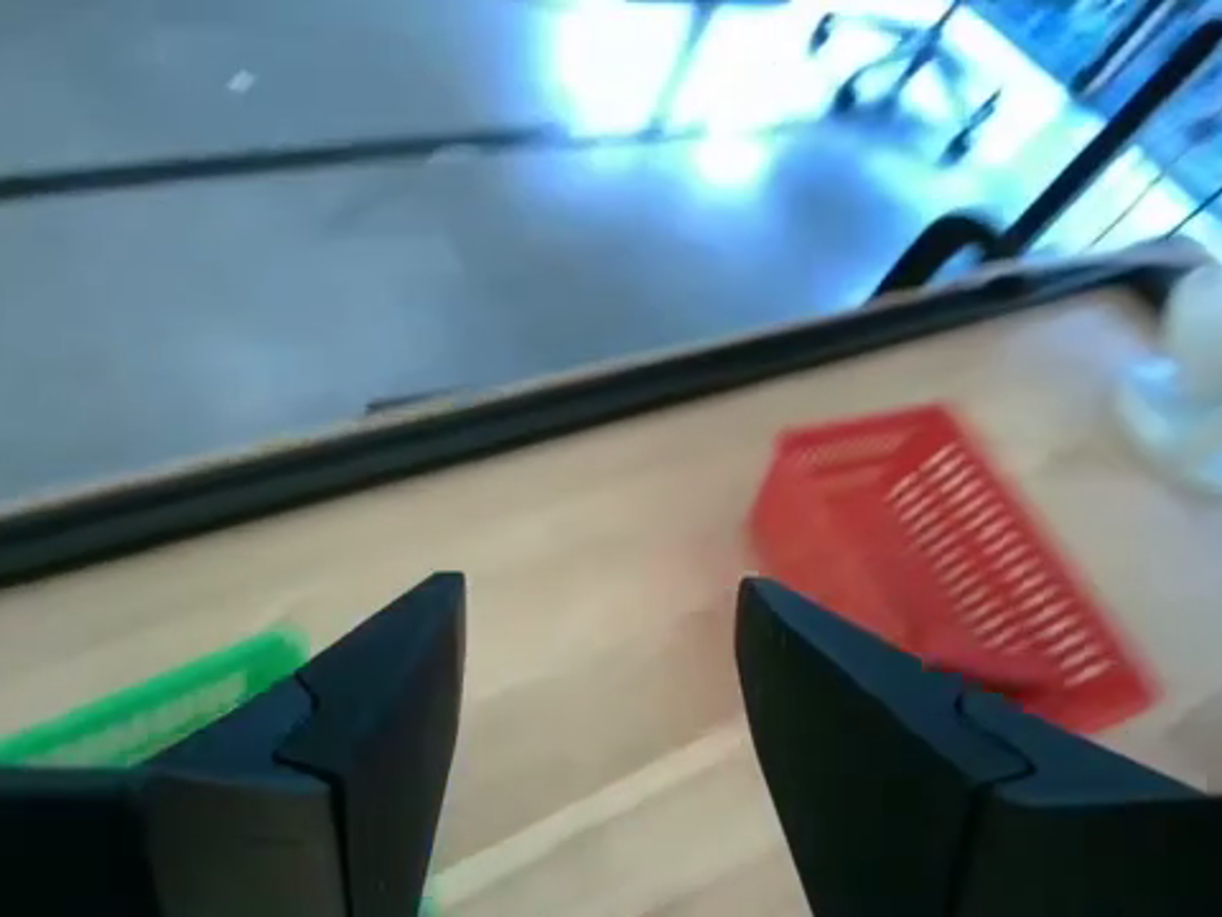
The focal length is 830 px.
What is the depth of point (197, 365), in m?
1.373
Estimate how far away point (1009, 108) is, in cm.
277.1
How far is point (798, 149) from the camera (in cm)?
233.8
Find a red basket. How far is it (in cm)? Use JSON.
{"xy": [897, 533], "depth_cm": 41.3}
